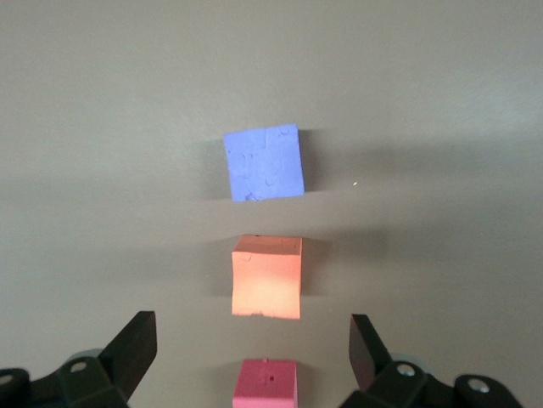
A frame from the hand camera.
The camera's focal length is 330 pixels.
teleop here, will the orange block fit between the pads at 10 cm open?
yes
Which of the pinkish-red cube located at (267,383) and the purple-blue cube located at (264,162) is at the front, depth-wise?
the purple-blue cube
Not the length, the width: how wide is the purple-blue cube located at (264,162)?
around 6.0 cm
How far back from the lens is the orange block?
around 29.3 cm
